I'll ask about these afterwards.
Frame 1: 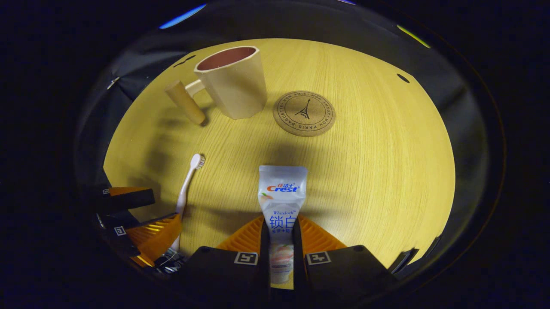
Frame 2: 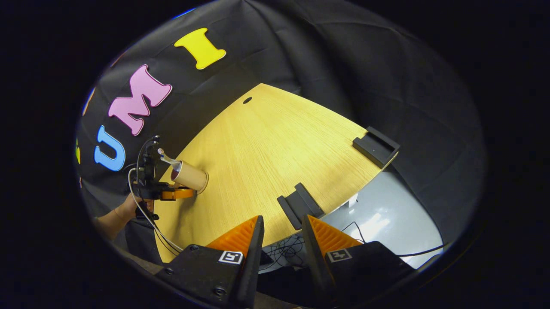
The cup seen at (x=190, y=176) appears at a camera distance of 356mm.
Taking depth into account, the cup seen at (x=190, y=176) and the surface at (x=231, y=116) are 362mm apart.
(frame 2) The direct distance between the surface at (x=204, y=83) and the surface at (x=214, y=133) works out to 322mm.
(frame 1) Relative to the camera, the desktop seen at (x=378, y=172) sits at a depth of 154mm.
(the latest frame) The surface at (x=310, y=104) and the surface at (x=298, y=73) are 437mm apart.
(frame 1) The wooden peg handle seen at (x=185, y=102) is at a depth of 129mm.
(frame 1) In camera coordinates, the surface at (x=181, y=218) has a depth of 153mm.
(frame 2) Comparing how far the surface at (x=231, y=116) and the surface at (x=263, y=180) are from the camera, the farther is the surface at (x=231, y=116).
